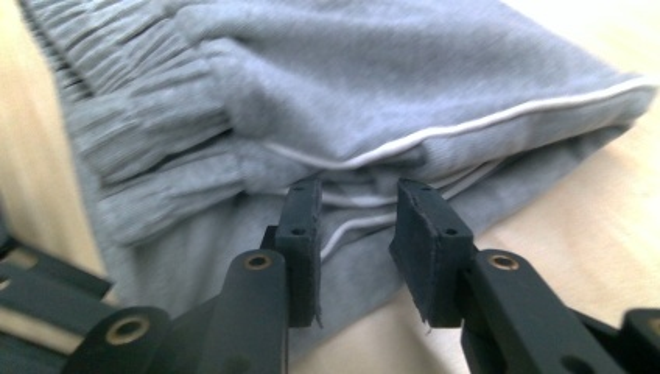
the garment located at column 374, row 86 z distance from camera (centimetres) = 9.6
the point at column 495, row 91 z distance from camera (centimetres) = 9.6
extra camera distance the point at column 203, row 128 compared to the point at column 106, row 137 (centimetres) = 2.2
